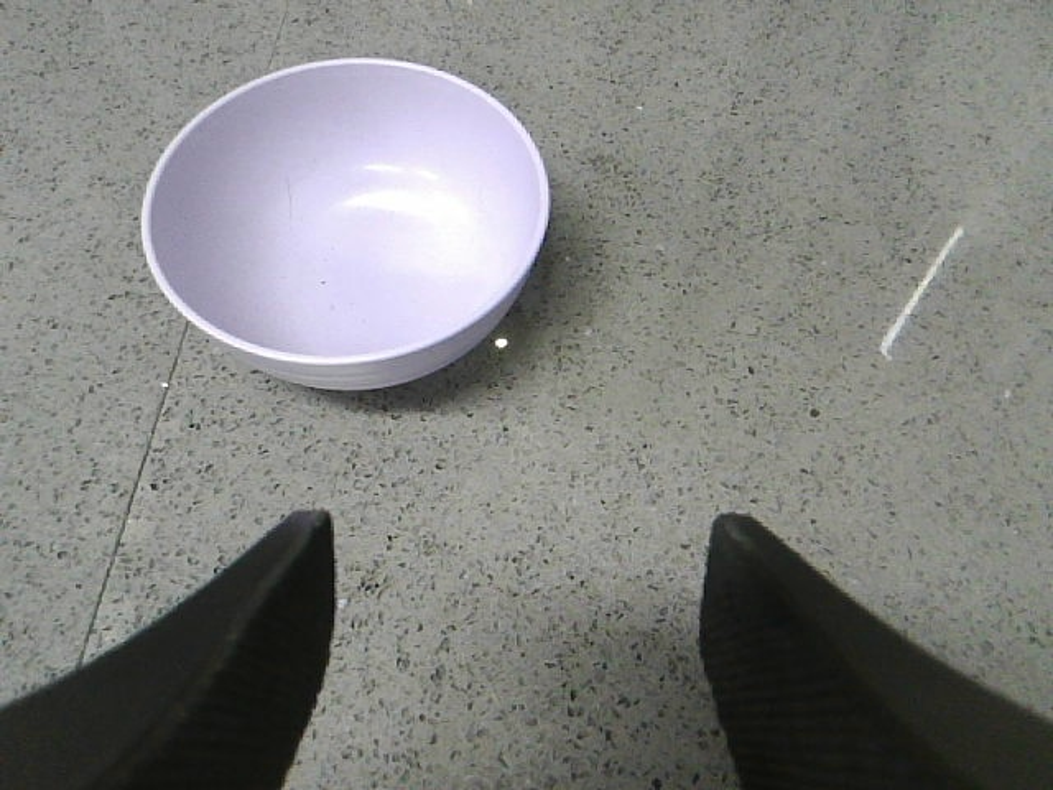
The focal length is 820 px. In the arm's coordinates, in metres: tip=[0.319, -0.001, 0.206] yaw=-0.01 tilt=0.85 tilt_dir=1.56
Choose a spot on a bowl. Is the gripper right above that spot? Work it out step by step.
Bowl: pixel (346, 218)
Going straight down, the gripper lands at: (512, 690)
Error right in the image ≈ -0.070 m
Error up in the image ≈ 0.174 m
Image right, in the arm's axes = (cos(yaw), sin(yaw)) = (cos(-0.01), sin(-0.01)) = (1.000, -0.010)
Image up, in the arm's axes = (-sin(yaw), cos(yaw)) = (0.010, 1.000)
Move = error right · image right + error up · image up = -0.070 · (1.000, -0.010) + 0.174 · (0.010, 1.000) = (-0.068, 0.175) m
Target = tip + move = (0.319, -0.001) + (-0.068, 0.175) = (0.251, 0.174) m
Length of the move = √((-0.068)² + 0.175²) = 0.188 m
Lined up (within 0.02 m)? 0.188 ≥ 0.02, so no
